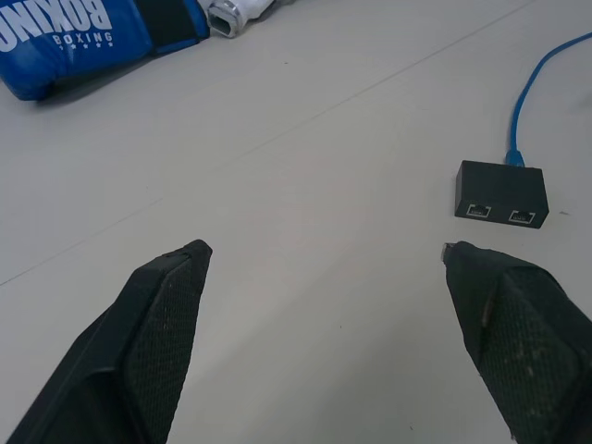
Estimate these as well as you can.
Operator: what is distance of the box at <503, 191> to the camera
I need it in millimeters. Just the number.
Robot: 243
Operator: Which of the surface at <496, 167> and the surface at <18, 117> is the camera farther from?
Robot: surface at <18, 117>
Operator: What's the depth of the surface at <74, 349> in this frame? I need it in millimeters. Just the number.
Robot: 60
